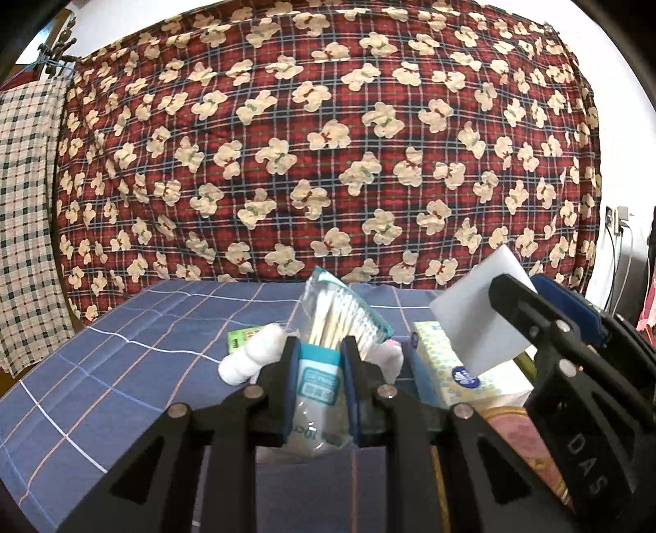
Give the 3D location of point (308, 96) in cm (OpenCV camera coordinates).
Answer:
(-2.3, -34.2, 37.3)

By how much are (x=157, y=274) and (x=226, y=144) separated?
37.8 cm

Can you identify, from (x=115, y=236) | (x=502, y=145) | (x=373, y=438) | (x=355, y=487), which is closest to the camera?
(x=373, y=438)

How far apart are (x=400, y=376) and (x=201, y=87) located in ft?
2.074

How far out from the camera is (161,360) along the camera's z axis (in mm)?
255

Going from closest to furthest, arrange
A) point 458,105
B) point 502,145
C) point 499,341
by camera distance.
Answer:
point 499,341, point 458,105, point 502,145

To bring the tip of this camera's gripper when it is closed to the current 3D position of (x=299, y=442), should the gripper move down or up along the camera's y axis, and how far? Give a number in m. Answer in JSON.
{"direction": "down", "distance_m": 0.034}

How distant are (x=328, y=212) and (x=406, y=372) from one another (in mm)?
314

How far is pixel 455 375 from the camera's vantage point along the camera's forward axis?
173mm

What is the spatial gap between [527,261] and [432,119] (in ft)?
1.352

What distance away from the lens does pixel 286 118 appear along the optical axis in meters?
0.385

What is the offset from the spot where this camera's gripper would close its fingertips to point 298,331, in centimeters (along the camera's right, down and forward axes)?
(-1.2, -0.8, 0.0)

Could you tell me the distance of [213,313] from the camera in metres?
0.382

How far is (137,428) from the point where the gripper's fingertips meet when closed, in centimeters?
19.9

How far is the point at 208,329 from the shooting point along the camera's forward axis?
0.332 m

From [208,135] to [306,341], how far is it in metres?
0.476

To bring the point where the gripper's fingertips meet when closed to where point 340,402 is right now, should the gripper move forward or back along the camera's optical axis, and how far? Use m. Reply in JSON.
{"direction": "back", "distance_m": 0.031}

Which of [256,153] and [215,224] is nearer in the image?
[256,153]

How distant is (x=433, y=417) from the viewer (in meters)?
0.067

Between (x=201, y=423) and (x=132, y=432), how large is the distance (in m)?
0.184

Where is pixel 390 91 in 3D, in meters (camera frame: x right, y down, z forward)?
(0.131, -0.356, 0.359)

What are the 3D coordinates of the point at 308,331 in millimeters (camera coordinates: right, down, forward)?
(-7, 27, 129)

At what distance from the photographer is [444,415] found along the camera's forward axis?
6.7cm

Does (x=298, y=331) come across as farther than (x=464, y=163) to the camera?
No

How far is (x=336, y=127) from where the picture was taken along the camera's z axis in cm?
39.2

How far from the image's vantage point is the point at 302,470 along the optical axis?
0.148 m

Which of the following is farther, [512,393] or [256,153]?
[256,153]
